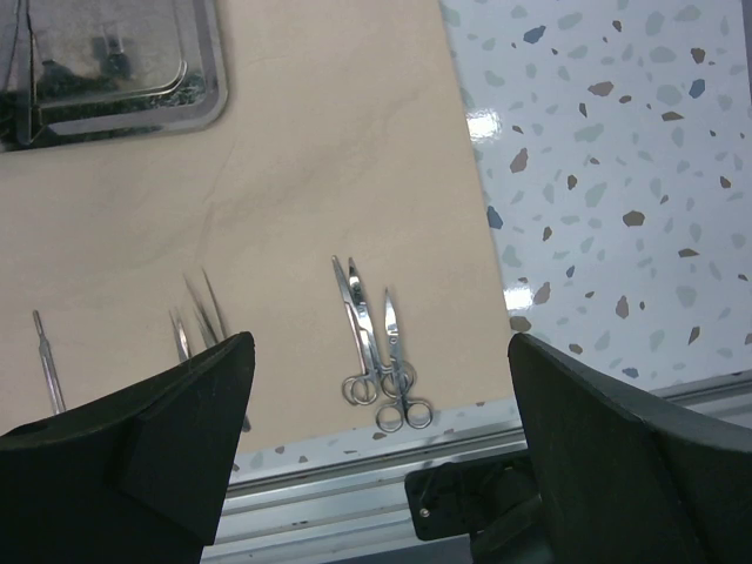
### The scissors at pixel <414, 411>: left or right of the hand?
Right

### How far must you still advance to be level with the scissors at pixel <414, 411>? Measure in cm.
10.8 cm

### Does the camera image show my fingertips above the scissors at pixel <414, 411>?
Yes

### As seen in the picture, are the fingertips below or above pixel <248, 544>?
Above

